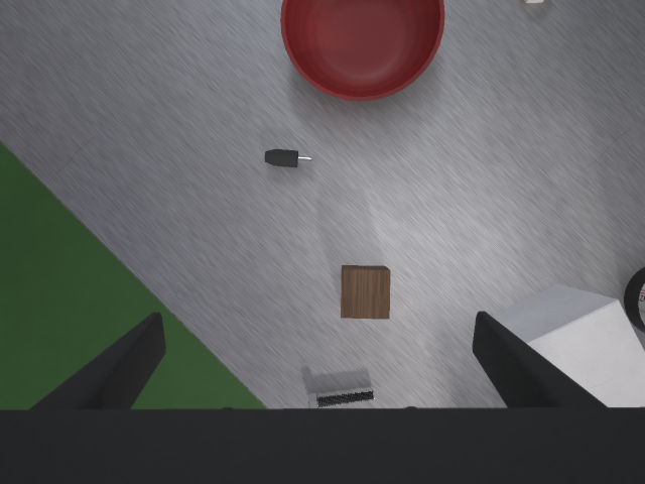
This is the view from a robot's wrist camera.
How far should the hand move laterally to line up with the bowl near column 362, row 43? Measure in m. 0.031 meters right
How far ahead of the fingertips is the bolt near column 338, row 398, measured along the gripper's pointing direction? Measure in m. 0.132 meters
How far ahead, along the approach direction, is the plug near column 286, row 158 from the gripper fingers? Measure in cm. 17.9 centimeters
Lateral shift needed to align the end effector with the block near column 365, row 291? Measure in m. 0.031 meters right
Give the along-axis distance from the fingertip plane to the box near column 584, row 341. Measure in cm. 8.3 centimeters
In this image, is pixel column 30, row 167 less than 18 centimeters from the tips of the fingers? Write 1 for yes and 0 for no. 0
